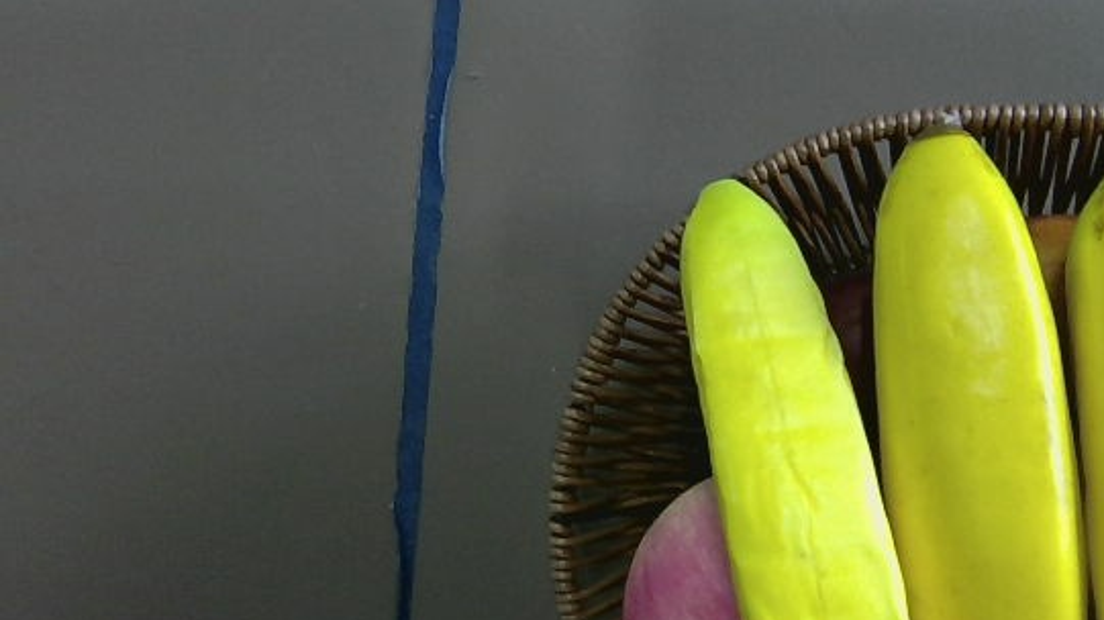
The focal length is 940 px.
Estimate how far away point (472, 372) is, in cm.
32.7
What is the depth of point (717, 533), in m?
0.234
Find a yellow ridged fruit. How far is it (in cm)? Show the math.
Pixel: (813, 561)
Edge pixels: (718, 485), (868, 452)
Size in the image = sqrt((868 - 718)**2 + (485 - 452)**2) = 154 px
True size ~ 3.3 cm
Depth = focal length * true size / size in the image = 940 * 3.3 / 154 = 20.1 cm
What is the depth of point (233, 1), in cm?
35.1
